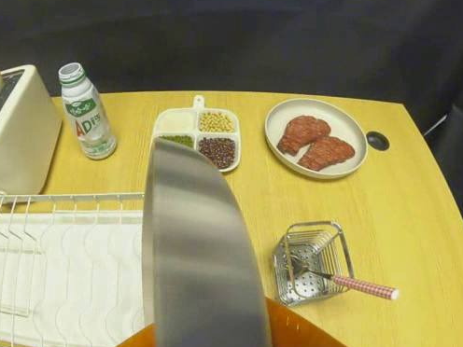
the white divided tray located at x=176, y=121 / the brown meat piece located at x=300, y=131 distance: 231 millimeters.
